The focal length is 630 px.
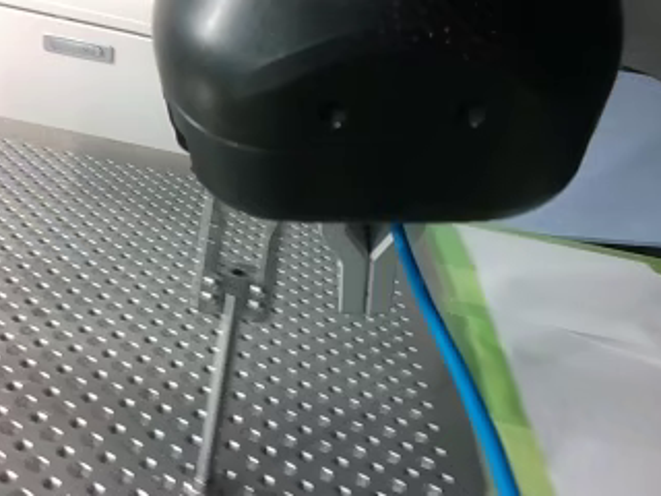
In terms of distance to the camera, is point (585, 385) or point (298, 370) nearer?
point (298, 370)

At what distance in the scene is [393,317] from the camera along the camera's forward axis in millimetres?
491

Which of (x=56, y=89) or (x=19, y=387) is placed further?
(x=56, y=89)

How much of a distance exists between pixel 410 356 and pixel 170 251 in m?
0.21

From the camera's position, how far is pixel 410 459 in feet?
1.16

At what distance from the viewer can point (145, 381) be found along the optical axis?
362 millimetres

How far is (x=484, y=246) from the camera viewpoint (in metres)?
0.67

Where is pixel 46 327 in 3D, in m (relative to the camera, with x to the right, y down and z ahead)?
(-0.176, 0.049, 0.386)

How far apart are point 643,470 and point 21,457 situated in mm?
366

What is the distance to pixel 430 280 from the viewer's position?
1.857ft

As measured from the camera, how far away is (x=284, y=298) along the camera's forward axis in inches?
18.86

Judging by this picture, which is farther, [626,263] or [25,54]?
[25,54]

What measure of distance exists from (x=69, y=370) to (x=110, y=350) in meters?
0.03

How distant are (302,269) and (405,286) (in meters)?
0.09

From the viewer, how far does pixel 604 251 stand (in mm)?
758

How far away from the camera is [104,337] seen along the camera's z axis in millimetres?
389

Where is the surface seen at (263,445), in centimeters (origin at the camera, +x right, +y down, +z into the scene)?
(-3.7, 10.7, 33.8)

